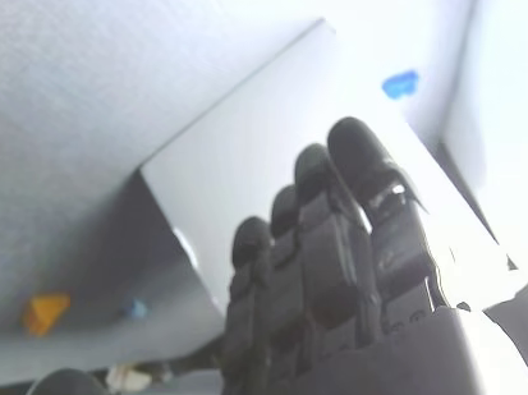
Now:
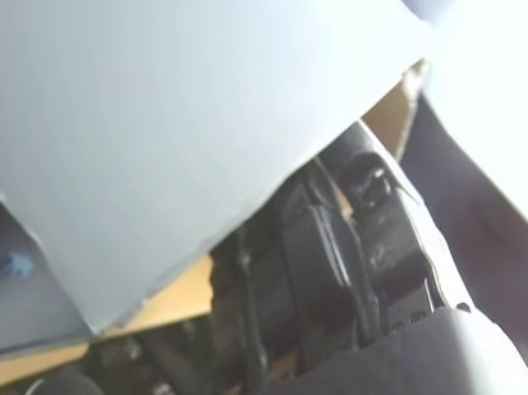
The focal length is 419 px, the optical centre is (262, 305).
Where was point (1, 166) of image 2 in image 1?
[218, 282]
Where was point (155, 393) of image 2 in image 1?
out of view
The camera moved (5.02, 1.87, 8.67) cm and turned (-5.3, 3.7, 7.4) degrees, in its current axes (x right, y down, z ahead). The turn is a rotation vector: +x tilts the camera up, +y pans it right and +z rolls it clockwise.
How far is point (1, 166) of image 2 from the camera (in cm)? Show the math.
Same point in image 1: (218, 282)
Lens distortion: small
With the camera's turn undone = (218, 282) rotated by (5.3, -3.7, -7.4) degrees = (185, 250)
Shift in x = 185 − 1 = 184 px
Pixels from centre = 185 − 262 = -77 px
Depth = (focal length × move right − pixels from centre × move ahead) ÷ shift = (419 × 5.02 − (-77) × 8.67) ÷ 184 = (2103.38 − (-667.59)) ÷ 184 = 2770.97 ÷ 184 = 15.1 cm
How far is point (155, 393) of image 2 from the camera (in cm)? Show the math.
Same point in image 1: out of view, so can't triangulate
Depth ≈ 230.6 cm
